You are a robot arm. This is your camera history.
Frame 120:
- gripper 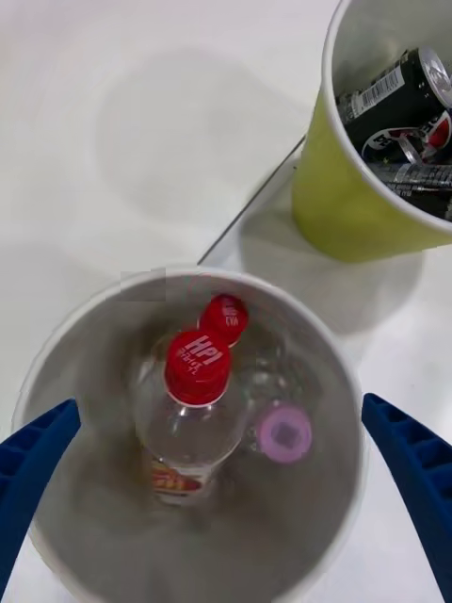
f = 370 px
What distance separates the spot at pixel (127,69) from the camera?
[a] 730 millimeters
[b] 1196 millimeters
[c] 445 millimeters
c
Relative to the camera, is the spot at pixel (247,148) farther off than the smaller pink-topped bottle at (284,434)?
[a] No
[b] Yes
b
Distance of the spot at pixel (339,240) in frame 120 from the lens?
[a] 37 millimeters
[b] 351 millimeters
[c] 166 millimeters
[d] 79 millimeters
b
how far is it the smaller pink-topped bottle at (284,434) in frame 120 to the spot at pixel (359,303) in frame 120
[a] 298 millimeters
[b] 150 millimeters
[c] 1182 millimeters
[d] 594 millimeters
a
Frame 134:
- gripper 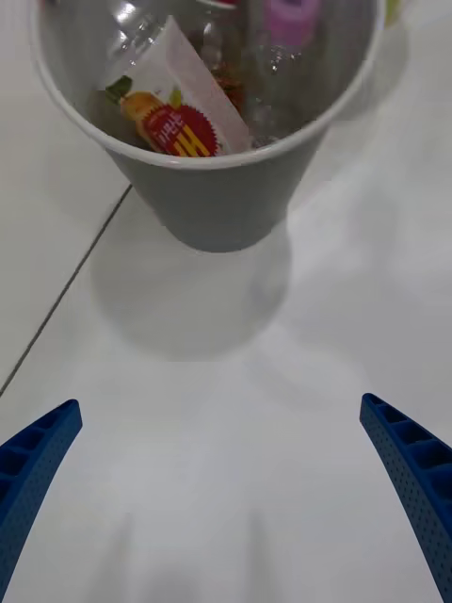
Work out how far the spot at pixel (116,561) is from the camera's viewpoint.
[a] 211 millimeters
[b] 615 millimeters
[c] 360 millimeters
c
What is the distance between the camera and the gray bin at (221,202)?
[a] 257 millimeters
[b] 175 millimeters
a
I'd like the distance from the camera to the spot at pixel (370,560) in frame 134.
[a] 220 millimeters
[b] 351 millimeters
b
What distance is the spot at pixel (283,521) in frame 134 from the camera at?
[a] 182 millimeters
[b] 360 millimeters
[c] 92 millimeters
b
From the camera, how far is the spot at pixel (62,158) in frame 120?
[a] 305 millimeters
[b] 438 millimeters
b
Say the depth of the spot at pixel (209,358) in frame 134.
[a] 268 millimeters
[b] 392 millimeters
b
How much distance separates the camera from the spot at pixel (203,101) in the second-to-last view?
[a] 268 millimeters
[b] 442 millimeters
b
